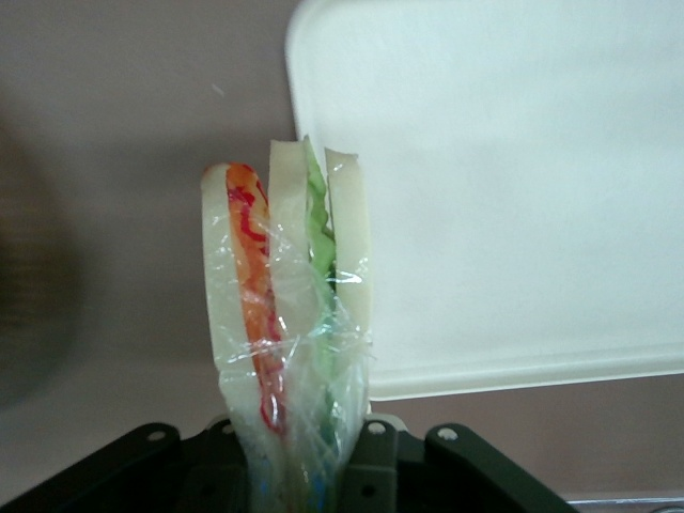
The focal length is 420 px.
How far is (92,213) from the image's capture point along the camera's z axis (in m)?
0.265

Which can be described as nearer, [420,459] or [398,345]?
[420,459]

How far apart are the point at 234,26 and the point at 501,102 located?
157 mm

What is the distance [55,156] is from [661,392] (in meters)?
0.464

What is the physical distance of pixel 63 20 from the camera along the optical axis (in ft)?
0.738

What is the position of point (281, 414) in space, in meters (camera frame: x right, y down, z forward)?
(-0.016, 0.037, 0.102)

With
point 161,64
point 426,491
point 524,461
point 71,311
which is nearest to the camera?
point 426,491

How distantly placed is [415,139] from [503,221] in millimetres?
80

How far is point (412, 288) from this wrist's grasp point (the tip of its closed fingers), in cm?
13.8

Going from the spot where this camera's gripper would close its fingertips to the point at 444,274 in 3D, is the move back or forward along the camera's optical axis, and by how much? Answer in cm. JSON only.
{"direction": "forward", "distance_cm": 11.7}

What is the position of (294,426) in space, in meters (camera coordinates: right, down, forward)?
(-0.012, 0.041, 0.102)

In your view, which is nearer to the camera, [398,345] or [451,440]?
[451,440]

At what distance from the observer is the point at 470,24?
0.738ft

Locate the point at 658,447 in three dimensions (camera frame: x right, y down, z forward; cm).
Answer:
(26.4, 15.6, 34.7)

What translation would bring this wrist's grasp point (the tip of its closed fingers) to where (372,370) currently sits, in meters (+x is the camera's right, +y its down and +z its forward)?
(0.033, 0.028, 0.145)

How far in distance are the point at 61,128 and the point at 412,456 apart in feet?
0.877

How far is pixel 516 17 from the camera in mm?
224

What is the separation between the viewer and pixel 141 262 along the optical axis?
279mm

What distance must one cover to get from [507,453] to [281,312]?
1.066 ft

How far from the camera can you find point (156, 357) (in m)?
0.308

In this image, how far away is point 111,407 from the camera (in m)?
0.326

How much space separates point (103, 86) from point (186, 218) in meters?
0.088

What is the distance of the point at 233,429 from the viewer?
0.358 feet

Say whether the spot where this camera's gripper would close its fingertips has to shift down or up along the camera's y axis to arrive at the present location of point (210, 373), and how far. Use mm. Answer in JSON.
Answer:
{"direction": "down", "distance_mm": 32}

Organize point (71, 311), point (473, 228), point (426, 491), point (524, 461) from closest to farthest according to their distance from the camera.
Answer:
point (426, 491), point (473, 228), point (71, 311), point (524, 461)

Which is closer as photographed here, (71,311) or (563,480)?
(71,311)

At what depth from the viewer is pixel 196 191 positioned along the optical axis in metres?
0.261
